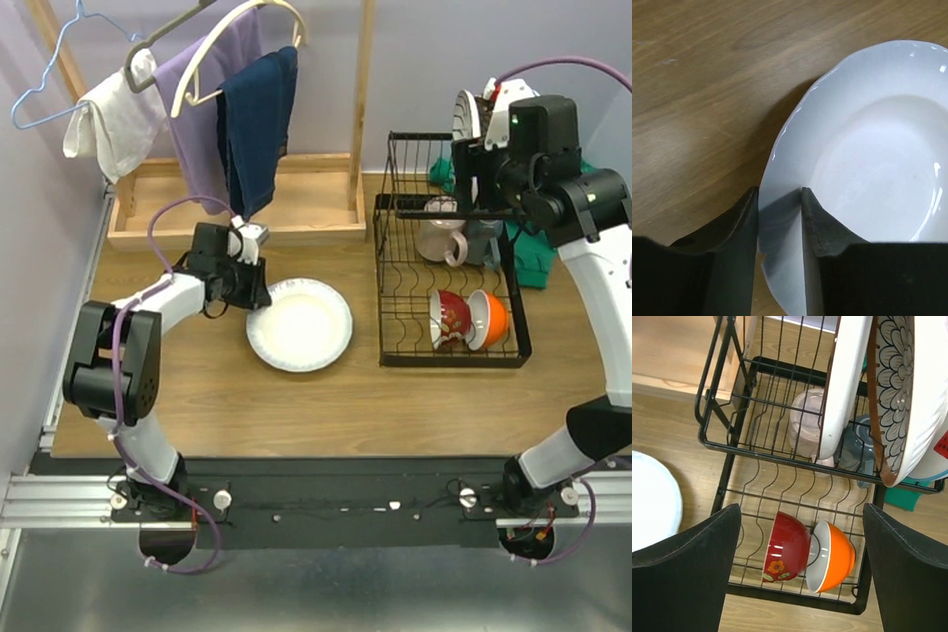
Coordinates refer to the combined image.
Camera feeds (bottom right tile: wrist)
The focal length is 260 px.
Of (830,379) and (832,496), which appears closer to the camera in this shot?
(830,379)

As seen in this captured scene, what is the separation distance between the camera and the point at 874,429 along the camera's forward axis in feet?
1.017

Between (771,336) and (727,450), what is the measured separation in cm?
39.2

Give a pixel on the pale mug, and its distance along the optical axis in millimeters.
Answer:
(805, 421), 382 millimeters

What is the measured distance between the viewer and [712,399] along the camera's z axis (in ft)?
0.921

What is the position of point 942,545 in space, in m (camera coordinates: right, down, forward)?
(0.051, 0.024, 0.082)

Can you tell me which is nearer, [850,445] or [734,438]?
[850,445]

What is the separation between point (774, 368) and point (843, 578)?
0.385 m

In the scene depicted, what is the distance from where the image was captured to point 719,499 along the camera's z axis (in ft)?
1.471

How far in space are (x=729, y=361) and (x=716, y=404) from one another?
27.7 cm

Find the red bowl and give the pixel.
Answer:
(786, 548)

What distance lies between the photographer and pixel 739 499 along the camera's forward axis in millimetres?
504

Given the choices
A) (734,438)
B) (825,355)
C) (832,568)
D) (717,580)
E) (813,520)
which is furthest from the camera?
(825,355)

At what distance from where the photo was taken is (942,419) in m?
0.173

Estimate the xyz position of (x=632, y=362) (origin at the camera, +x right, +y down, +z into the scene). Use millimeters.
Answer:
(-306, -218, 529)

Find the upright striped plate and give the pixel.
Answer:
(908, 388)

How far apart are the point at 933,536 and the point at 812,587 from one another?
27.7 centimetres

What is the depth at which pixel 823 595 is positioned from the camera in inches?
18.98

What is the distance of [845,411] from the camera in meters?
0.170

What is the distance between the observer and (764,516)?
0.498m
